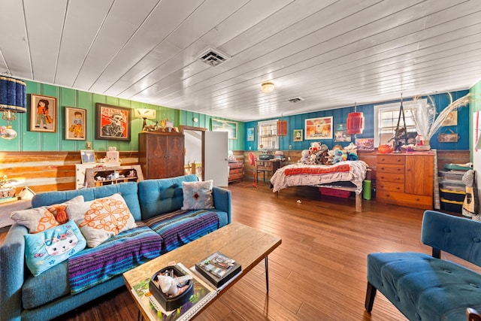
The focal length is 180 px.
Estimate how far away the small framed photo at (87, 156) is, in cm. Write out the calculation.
Endpoints: (80, 156), (95, 156)
Actual size ~ 29.3 cm
Size in pixels = 95 - 80 = 15 px
Depth = focal length * actual size / size in pixels = 180 * 29.3 / 15 = 351.6 cm
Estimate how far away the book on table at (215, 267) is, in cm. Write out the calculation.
Endpoints: (194, 266), (241, 270)
Actual size ~ 29.9 cm
Size in pixels = sqrt((241 - 194)**2 + (270 - 266)**2) = 47 px
Depth = focal length * actual size / size in pixels = 180 * 29.9 / 47 = 114.5 cm
